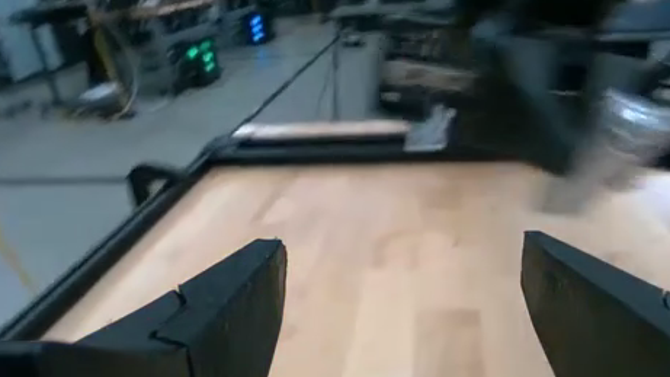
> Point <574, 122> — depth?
Its depth is about 18.7 centimeters.
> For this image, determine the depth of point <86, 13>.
I'd estimate 399.5 centimeters.
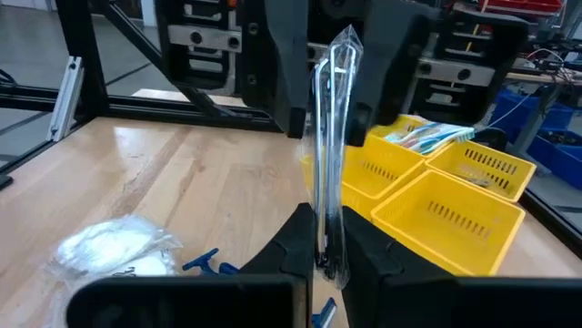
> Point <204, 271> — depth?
Its depth is about 27.4 centimeters.
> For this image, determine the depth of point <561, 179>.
I'd estimate 231.0 centimeters.
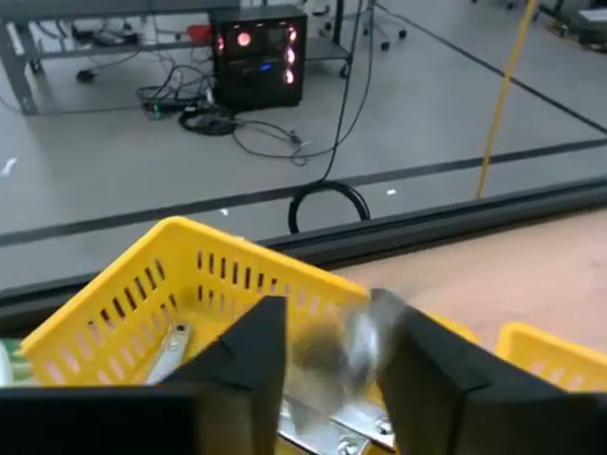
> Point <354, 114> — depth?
Its depth is about 235.1 centimeters.
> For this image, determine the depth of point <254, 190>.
I'd estimate 176.8 centimeters.
